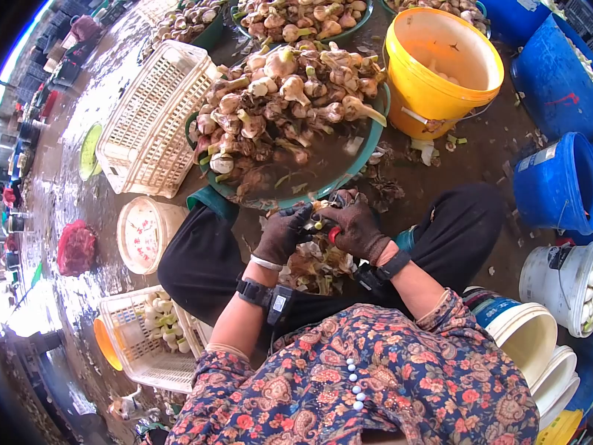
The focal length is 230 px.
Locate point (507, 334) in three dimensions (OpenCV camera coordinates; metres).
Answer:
(0.426, 0.233, 0.272)

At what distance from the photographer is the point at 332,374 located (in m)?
0.194

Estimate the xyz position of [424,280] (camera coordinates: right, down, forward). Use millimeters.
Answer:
(209, 97, 326)

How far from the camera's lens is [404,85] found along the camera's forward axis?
43.1cm

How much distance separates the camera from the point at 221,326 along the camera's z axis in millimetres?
333

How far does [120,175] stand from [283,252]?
2.444 ft

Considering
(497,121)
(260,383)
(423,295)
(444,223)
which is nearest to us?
(260,383)

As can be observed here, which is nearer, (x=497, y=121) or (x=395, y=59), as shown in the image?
(x=395, y=59)

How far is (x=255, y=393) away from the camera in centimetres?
17.5

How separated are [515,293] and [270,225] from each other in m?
0.940

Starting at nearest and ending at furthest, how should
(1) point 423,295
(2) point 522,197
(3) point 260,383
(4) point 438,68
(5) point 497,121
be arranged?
(3) point 260,383
(1) point 423,295
(2) point 522,197
(4) point 438,68
(5) point 497,121

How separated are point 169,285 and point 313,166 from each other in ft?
1.466

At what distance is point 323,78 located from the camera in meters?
0.481

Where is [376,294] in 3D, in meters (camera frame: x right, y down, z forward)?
(0.141, 0.129, 0.376)

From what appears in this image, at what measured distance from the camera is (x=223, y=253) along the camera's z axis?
1.596 feet

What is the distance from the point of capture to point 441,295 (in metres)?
0.300

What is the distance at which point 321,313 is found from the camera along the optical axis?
41.2cm

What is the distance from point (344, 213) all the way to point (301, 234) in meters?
0.097

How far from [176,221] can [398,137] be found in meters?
0.789

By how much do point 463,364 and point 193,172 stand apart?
0.958 metres

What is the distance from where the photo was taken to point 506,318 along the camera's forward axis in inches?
13.03

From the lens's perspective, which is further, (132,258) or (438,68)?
(132,258)

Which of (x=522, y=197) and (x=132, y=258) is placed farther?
(x=132, y=258)
